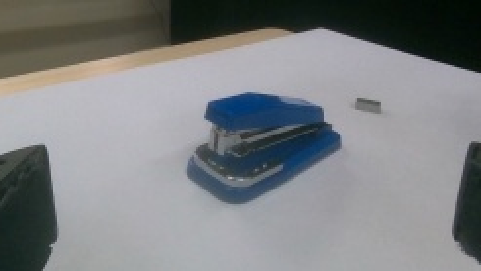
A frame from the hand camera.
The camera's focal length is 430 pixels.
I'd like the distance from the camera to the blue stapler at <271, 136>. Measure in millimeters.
Around 321 mm
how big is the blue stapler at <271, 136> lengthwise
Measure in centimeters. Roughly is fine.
Around 11 cm
